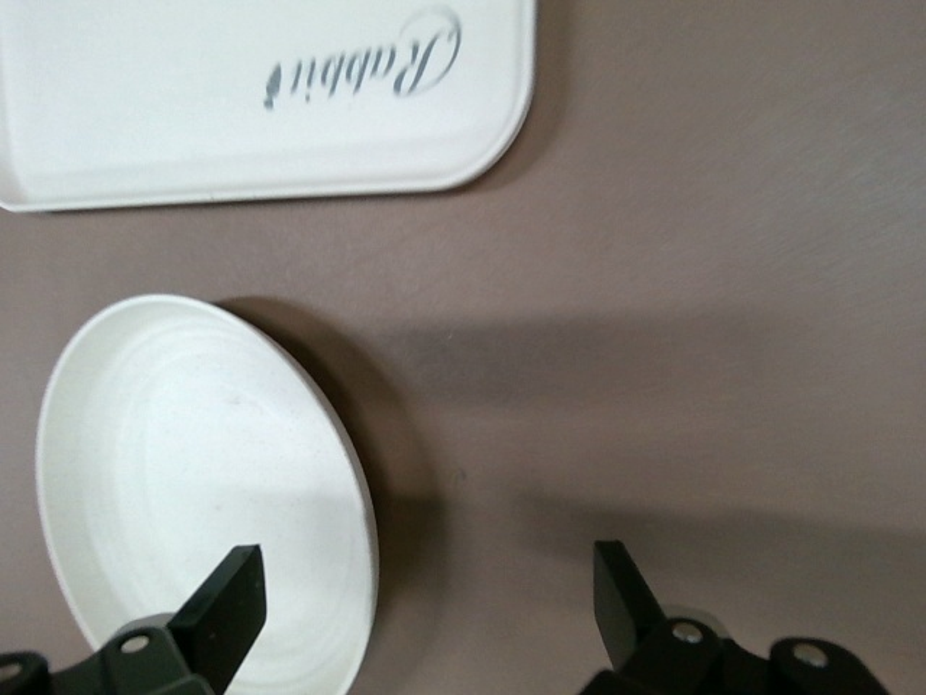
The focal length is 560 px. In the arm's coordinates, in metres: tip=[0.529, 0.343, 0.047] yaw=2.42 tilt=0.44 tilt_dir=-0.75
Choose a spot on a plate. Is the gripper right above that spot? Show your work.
Plate: at (191, 445)
Where the gripper would land: (493, 497)
Error right in the picture ≈ -0.152 m
Error up in the picture ≈ 0.005 m
Picture right, in the arm's axes = (cos(yaw), sin(yaw)) = (cos(2.42), sin(2.42)) = (-0.751, 0.661)
Picture up, in the arm's axes = (-sin(yaw), cos(yaw)) = (-0.661, -0.751)
Move = error right × picture right + error up × picture up = -0.152 × (-0.751, 0.661) + 0.005 × (-0.661, -0.751) = (0.111, -0.104) m
New position = tip + move = (0.529, 0.343) + (0.111, -0.104) = (0.640, 0.239) m
Distance to move = √(0.111² + (-0.104)²) = 0.152 m
Lined up (within 0.02 m)? 0.152 ≥ 0.02, so no
